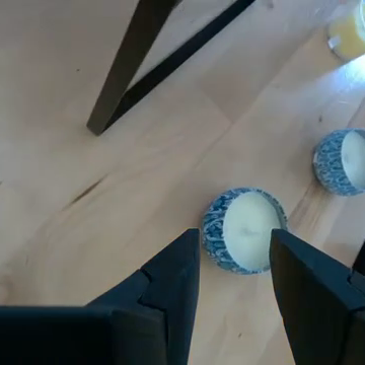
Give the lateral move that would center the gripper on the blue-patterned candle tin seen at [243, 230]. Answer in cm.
My estimate is 1.8 centimetres to the right.

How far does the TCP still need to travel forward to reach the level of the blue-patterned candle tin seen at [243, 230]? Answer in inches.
4.4 inches more.

